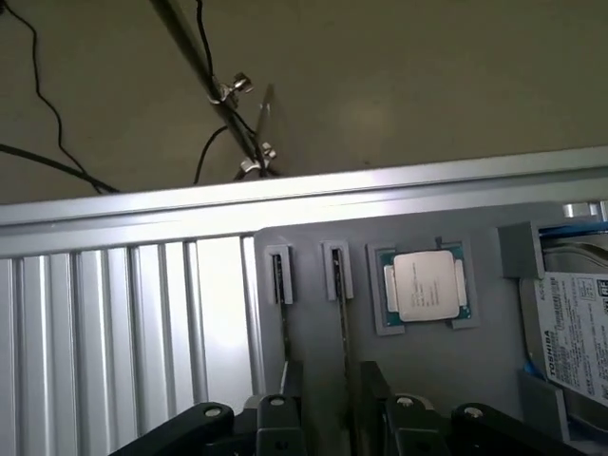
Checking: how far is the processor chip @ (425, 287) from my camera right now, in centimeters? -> I'd estimate 23 centimeters.
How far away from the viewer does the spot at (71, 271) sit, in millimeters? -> Estimated at 255 millimeters.
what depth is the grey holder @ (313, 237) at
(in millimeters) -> 250 millimeters.
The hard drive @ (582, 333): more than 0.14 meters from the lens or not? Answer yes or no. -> yes
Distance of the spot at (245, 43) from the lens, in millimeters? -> Roughly 1189 millimeters.
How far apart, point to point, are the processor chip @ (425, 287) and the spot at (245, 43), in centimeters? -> Best guess: 118 centimeters.
